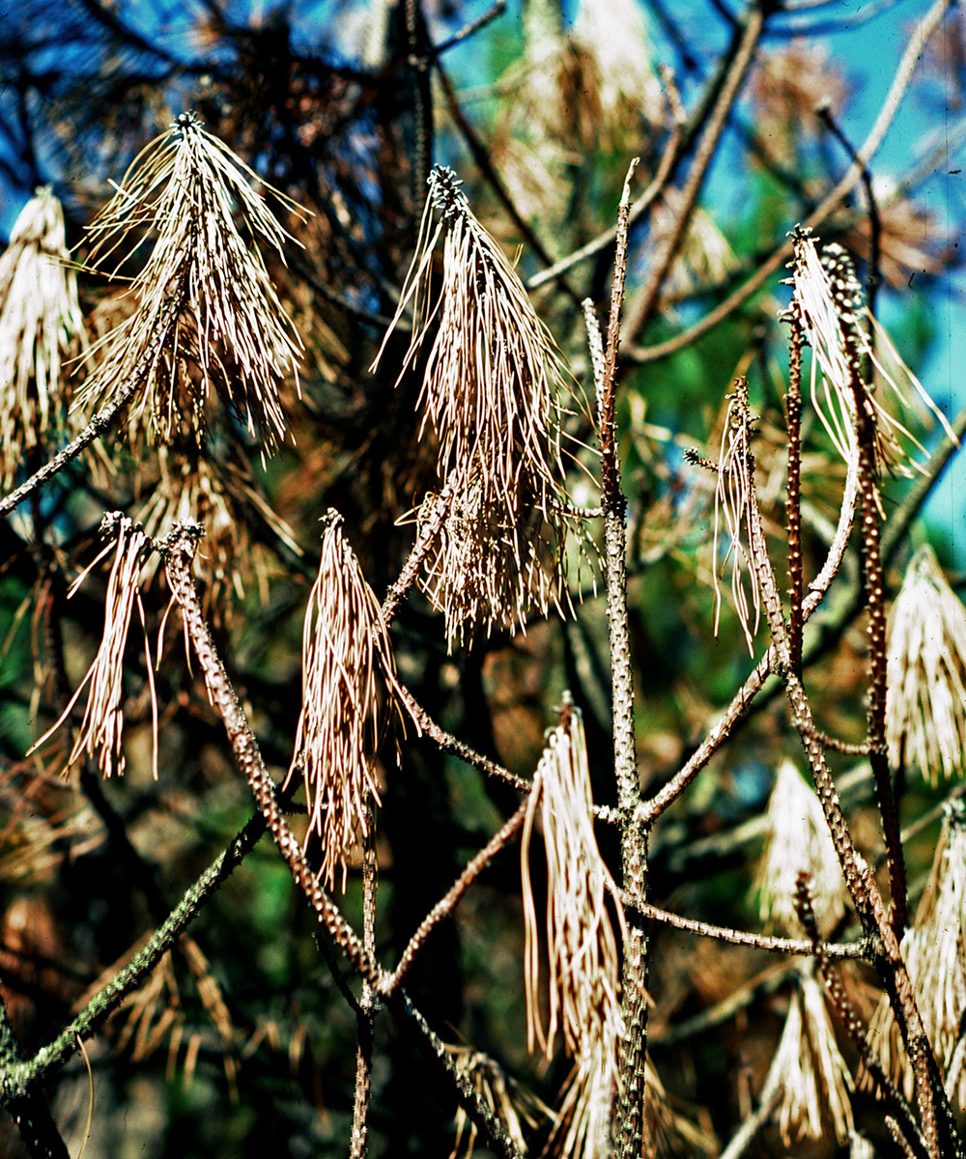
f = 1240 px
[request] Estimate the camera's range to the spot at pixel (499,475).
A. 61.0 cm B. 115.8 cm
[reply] A
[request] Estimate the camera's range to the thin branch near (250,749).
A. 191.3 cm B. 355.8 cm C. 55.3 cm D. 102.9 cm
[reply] C
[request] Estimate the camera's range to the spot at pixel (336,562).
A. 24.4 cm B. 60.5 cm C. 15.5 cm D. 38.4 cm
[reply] B
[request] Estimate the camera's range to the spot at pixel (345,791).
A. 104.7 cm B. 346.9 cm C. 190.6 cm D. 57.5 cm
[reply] D
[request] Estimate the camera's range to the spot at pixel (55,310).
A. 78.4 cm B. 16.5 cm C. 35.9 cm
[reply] A
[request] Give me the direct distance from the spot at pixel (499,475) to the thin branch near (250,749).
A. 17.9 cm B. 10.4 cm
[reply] A
